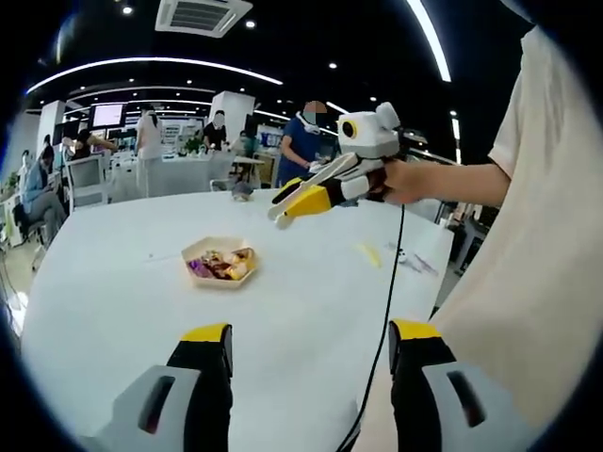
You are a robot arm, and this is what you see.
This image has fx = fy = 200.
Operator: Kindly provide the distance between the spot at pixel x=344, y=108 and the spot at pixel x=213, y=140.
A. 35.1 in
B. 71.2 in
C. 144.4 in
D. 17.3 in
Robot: C. 144.4 in
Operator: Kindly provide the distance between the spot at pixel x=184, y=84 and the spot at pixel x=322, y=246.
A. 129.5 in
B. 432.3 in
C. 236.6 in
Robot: C. 236.6 in
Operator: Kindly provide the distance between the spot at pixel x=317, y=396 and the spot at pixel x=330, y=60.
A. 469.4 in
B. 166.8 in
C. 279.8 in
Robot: B. 166.8 in
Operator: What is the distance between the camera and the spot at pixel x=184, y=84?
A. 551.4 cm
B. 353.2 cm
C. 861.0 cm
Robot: B. 353.2 cm
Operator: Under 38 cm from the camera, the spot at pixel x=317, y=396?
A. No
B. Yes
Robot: B. Yes
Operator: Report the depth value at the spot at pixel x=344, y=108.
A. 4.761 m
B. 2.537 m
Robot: A. 4.761 m
